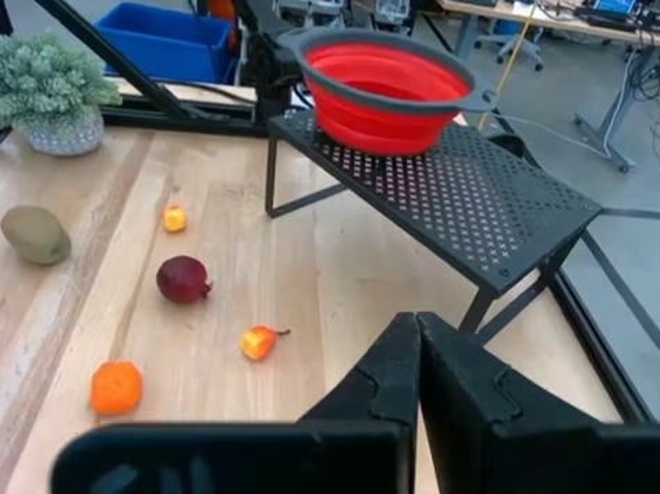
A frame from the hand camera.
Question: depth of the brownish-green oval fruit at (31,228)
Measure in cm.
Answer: 44.9 cm

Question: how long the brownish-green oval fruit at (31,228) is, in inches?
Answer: 2.6 in

